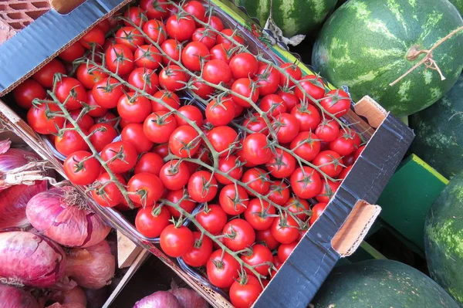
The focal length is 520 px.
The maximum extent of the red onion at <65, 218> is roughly 0.100 metres.
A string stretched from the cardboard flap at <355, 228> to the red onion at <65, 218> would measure 0.332 metres.
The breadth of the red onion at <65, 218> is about 0.063 metres.
